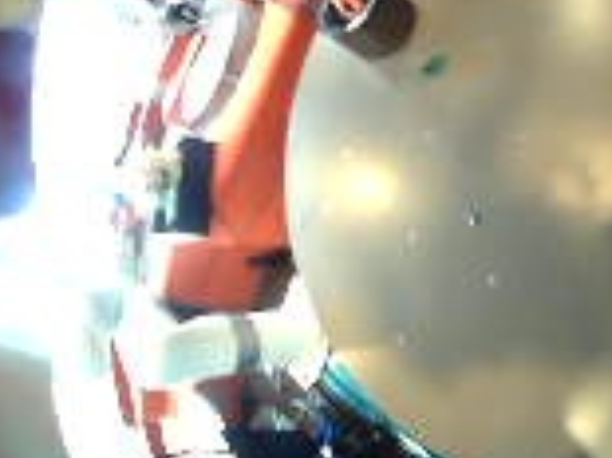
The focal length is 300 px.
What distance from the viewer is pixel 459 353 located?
11.23 inches

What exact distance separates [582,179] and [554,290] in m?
0.10

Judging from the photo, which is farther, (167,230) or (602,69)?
(167,230)

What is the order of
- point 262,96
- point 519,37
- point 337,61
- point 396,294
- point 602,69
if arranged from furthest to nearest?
point 262,96, point 337,61, point 396,294, point 519,37, point 602,69

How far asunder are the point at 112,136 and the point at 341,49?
18.117 feet

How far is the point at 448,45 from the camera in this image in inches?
11.23

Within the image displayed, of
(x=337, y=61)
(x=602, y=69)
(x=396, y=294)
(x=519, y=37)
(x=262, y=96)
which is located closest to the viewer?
(x=602, y=69)

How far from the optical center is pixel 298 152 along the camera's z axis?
20.40 inches

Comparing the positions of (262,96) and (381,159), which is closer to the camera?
(381,159)

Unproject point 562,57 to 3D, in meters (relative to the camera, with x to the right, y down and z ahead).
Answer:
(0.249, -0.152, 0.183)

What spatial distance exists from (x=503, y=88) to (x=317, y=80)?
0.34 metres

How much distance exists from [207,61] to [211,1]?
8.841 ft

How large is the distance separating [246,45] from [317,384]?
7.567 ft

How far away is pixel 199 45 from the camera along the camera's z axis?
280.6 cm

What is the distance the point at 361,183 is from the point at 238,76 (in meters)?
2.13

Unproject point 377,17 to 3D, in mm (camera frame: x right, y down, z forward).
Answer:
(81, -258, 295)

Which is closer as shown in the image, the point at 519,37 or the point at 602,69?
the point at 602,69

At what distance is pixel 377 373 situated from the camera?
14.49 inches

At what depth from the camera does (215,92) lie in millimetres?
2044

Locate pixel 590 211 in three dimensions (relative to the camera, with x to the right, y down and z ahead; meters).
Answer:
(0.240, 0.003, 0.185)

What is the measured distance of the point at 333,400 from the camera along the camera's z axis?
53.3 cm

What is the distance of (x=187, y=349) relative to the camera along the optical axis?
43.4cm

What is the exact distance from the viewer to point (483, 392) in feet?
0.86
